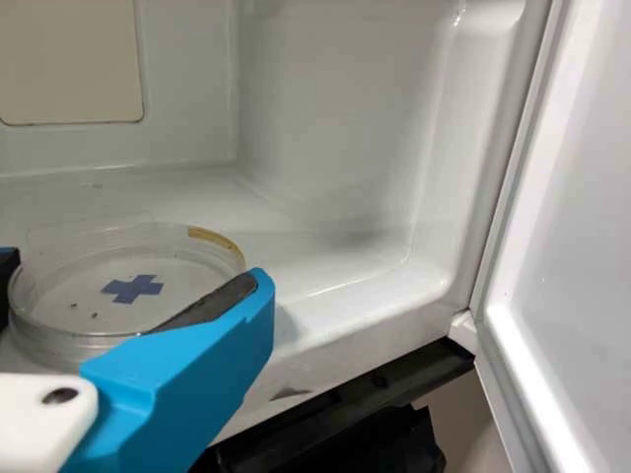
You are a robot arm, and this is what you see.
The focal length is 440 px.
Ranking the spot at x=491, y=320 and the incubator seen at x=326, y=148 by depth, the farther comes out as the incubator seen at x=326, y=148.
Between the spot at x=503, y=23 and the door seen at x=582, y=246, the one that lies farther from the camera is the spot at x=503, y=23.
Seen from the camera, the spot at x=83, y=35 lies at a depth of 32.1 cm.
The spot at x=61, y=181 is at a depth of 34.8 cm.
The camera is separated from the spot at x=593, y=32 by 17.0 cm.
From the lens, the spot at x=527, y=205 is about 20.7 cm away.
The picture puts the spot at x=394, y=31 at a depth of 25.7 cm.
